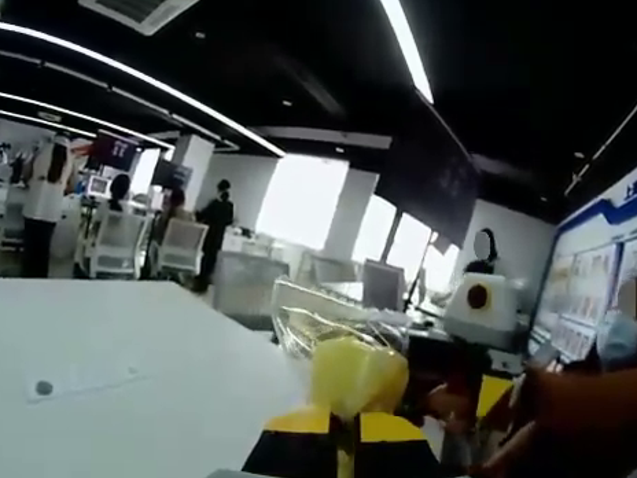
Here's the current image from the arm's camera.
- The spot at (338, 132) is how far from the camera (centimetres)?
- 370cm
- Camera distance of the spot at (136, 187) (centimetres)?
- 501cm
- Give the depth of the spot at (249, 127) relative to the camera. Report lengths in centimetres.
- 421cm
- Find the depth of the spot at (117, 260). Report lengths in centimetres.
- 193cm
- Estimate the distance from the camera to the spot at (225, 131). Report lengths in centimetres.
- 488cm
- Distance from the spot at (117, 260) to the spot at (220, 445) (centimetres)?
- 215cm
